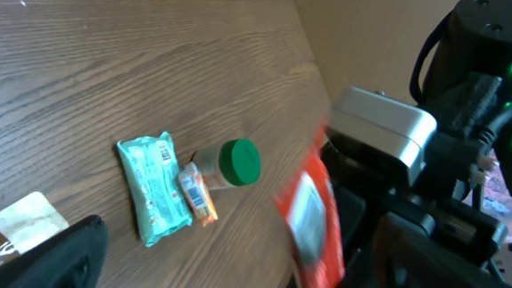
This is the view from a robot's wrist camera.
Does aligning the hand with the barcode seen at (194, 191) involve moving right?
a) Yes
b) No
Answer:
b) No
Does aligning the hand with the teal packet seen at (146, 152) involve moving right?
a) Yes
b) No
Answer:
b) No
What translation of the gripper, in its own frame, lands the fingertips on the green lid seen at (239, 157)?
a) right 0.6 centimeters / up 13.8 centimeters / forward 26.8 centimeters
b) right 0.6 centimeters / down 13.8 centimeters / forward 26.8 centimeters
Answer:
b) right 0.6 centimeters / down 13.8 centimeters / forward 26.8 centimeters
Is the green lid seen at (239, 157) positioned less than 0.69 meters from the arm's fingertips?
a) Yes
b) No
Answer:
a) Yes
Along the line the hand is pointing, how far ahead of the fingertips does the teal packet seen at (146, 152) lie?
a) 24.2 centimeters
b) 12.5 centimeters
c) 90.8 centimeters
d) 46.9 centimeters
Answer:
a) 24.2 centimeters
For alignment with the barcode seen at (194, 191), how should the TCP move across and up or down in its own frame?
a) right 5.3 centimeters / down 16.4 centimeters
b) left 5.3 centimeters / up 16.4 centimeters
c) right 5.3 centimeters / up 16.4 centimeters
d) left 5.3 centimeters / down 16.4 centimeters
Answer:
d) left 5.3 centimeters / down 16.4 centimeters
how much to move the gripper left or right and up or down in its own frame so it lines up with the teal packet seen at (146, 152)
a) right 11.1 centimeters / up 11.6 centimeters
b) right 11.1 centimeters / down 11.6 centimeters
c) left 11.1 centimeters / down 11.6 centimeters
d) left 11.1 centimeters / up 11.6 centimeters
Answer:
c) left 11.1 centimeters / down 11.6 centimeters
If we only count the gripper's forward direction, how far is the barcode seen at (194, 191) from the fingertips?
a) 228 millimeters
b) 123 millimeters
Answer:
a) 228 millimeters
